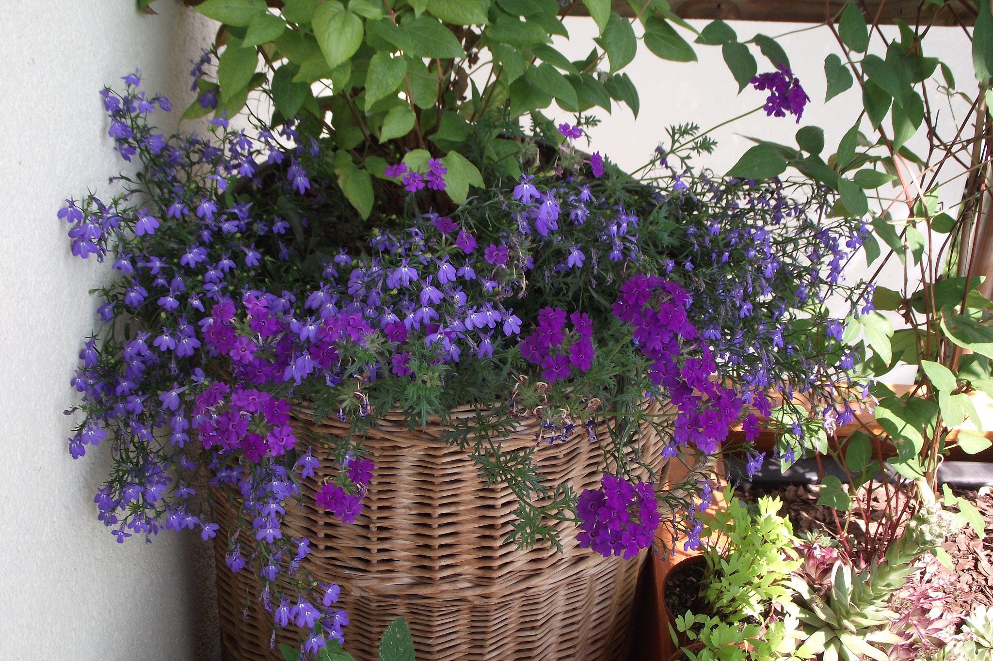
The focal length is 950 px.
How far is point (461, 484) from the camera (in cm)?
71.6
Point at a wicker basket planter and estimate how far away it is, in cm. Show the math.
Pixel: (449, 560)
Endpoints: (219, 557), (639, 563)
Size in pixels = sqrt((639 - 219)^2 + (563 - 557)^2) = 420 px
Real size ≈ 33.5 cm
Depth = focal length * real size / size in pixels = 950 * 33.5 / 420 = 75.8 cm
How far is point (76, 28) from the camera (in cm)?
67.8
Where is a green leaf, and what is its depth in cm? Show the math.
Pixel: (942, 293)
Endpoints: (911, 304), (982, 279)
Size in pixels = sqrt((982 - 911)^2 + (304 - 279)^2) = 75 px
Real size ≈ 6.7 cm
Depth = focal length * real size / size in pixels = 950 * 6.7 / 75 = 84.9 cm
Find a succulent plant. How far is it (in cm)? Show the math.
Pixel: (865, 593)
Endpoints: (811, 647), (946, 512)
Size in pixels = sqrt((946 - 811)^2 + (647 - 512)^2) = 191 px
Real size ≈ 16.9 cm
Depth = focal length * real size / size in pixels = 950 * 16.9 / 191 = 84.1 cm
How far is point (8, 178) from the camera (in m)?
0.614
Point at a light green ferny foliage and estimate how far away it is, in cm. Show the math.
Pixel: (749, 560)
Endpoints: (740, 621), (760, 498)
Size in pixels = sqrt((760 - 740)^2 + (621 - 498)^2) = 125 px
Real size ≈ 11.2 cm
Depth = focal length * real size / size in pixels = 950 * 11.2 / 125 = 85.1 cm
